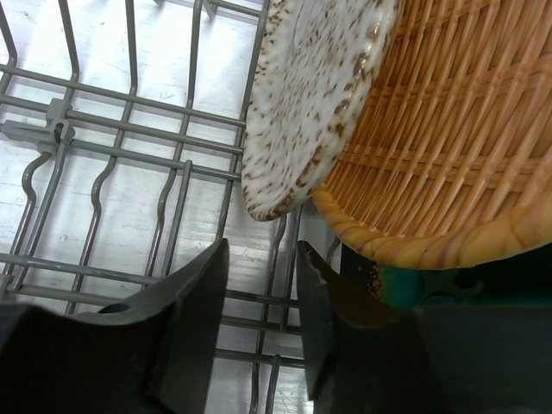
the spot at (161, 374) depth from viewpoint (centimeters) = 6.5
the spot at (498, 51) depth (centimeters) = 9.3
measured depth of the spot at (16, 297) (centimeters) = 14.5
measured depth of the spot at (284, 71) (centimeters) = 15.1
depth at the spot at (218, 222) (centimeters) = 17.0
